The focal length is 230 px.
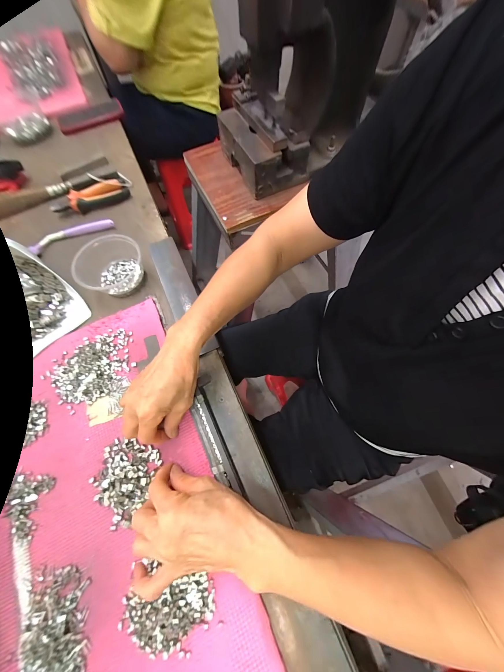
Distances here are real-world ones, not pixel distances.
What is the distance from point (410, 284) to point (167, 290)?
0.345 metres

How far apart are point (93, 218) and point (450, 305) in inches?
23.91

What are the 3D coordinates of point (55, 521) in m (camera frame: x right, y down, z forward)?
(-0.234, 0.221, 0.269)

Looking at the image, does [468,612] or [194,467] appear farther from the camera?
[194,467]

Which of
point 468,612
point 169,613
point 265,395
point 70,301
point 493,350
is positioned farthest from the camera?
point 265,395

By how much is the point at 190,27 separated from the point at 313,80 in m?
0.584

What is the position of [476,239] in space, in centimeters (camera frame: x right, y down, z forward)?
(15.2, -6.5, 15.3)

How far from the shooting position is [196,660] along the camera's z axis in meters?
0.222

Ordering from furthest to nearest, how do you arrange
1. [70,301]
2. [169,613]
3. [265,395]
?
[265,395]
[70,301]
[169,613]

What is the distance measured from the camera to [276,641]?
0.758 ft

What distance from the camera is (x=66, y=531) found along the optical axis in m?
0.265

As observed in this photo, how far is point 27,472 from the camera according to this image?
287 mm

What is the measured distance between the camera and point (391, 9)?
0.378 m

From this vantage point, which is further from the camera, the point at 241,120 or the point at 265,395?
the point at 265,395

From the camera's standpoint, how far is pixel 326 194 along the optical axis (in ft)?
0.864

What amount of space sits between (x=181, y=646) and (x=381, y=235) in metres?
0.462

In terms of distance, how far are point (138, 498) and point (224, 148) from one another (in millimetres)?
729

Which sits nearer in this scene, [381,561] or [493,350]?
[493,350]

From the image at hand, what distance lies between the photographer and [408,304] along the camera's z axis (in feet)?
0.690

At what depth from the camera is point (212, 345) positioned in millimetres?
351

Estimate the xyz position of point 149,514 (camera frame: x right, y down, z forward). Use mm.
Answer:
(-104, 180, 228)

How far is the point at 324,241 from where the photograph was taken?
30.0 centimetres

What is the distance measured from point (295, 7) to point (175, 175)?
0.841 meters
